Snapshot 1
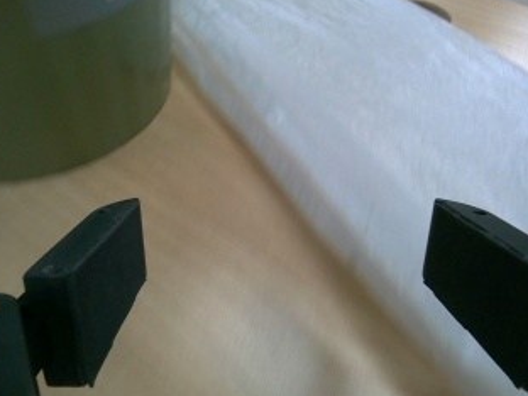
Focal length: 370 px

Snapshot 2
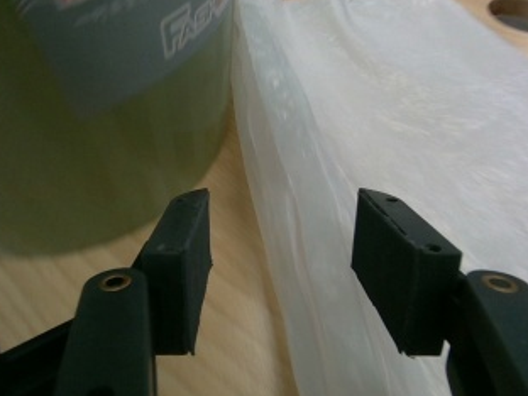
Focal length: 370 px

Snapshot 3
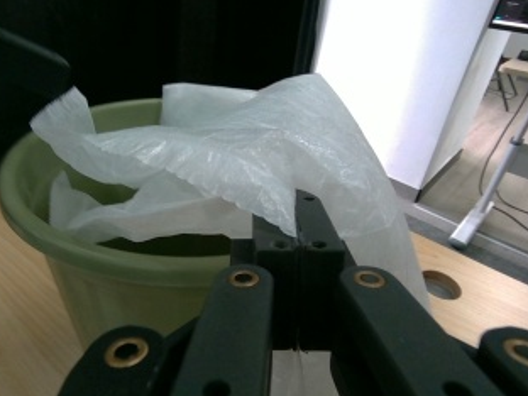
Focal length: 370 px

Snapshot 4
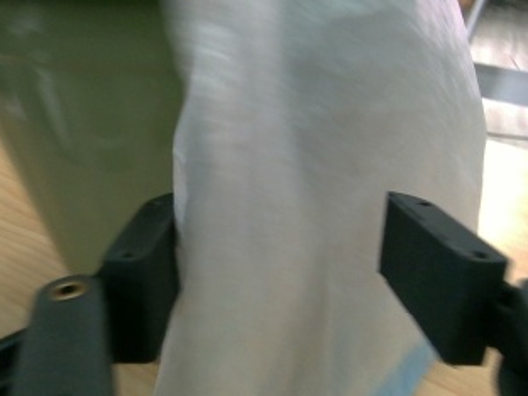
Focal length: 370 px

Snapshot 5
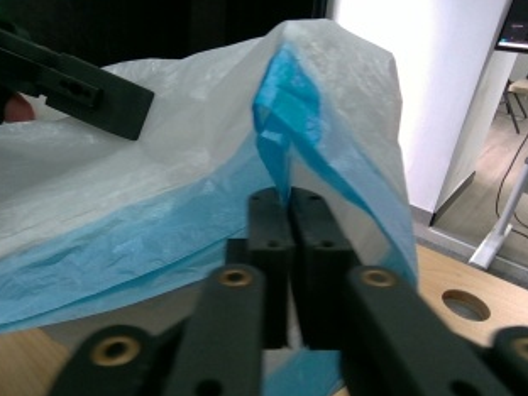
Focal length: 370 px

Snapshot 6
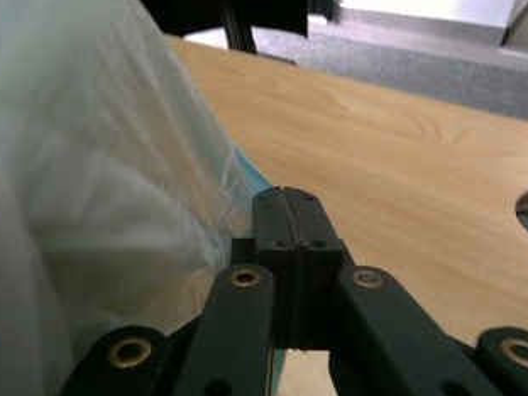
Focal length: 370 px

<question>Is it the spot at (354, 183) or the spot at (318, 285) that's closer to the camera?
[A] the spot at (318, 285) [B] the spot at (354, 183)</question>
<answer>A</answer>
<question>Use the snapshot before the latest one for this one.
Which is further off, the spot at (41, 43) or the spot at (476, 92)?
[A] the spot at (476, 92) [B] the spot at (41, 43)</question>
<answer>A</answer>
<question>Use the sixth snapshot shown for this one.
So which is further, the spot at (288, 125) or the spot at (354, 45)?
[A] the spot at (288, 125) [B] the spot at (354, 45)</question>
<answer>B</answer>
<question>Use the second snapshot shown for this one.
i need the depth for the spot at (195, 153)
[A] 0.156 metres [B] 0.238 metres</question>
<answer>A</answer>
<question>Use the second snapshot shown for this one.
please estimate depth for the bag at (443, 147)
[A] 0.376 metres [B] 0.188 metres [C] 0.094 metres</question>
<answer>B</answer>
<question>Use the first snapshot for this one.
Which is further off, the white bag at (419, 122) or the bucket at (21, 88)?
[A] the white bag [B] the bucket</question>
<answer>A</answer>
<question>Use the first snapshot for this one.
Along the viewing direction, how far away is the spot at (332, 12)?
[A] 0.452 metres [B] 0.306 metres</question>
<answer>B</answer>
